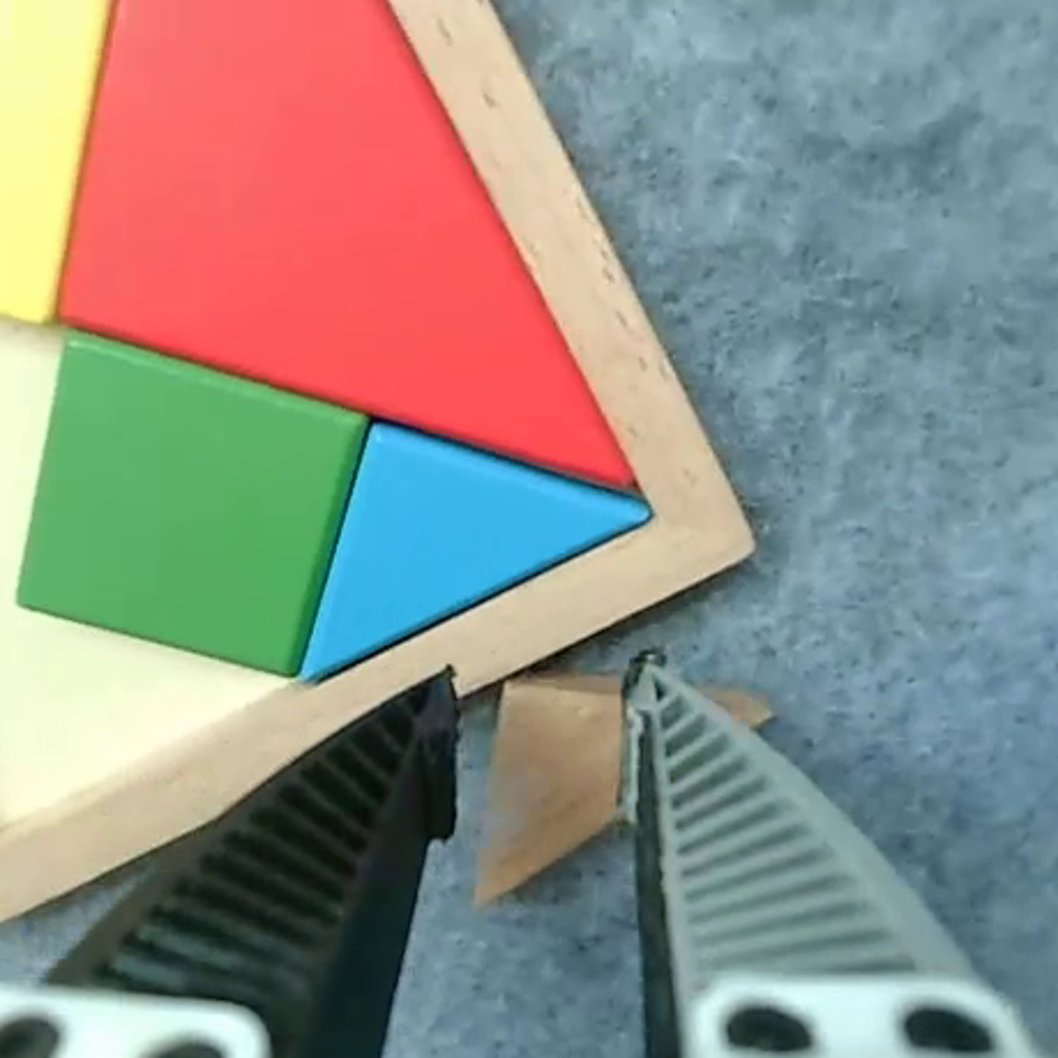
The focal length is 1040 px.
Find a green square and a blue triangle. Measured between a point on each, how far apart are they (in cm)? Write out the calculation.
Green square: pixel (192, 494), depth: about 12.2 cm
Blue triangle: pixel (452, 524), depth: about 12.3 cm
Offset in the image plane: about 3.1 cm
Depth offset = 12.3 - 12.2 = 0.1 cm
Distance = sqrt(offset in the image plane^2 + depth offset^2) = sqrt(3.1^2 + 0.1^2) = 3.1 cm
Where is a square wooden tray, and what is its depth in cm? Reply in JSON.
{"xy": [12, 750], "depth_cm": 13.8}
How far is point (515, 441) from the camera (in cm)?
12.0
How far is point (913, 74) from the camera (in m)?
0.118
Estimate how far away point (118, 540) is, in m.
0.123
